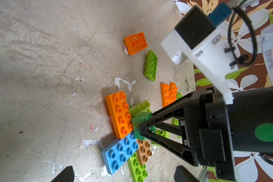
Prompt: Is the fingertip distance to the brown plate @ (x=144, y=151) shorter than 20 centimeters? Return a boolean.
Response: true

